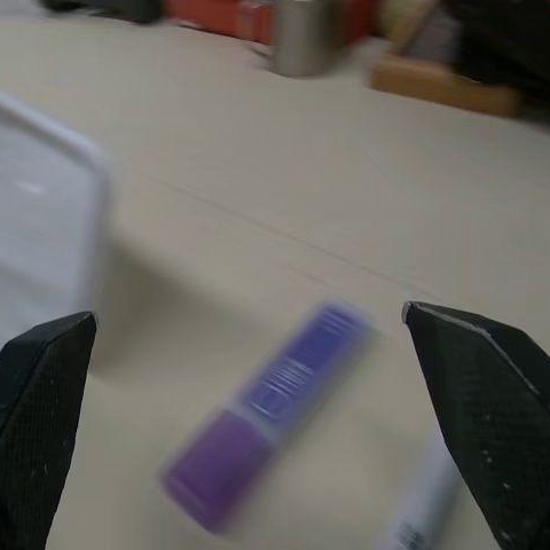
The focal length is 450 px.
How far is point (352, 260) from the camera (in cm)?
25.0
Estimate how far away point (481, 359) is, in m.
0.074
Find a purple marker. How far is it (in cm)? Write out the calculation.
Location: (215, 470)
Opposite edges: (243, 390), (292, 428)
Apparent size = √((292 - 243)² + (428 - 390)²) = 62 px
Physical size ≈ 2.3 cm
Distance = focal length · physical size / apparent size = 450 · 2.3 / 62 = 16.7 cm
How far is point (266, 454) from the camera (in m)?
0.165
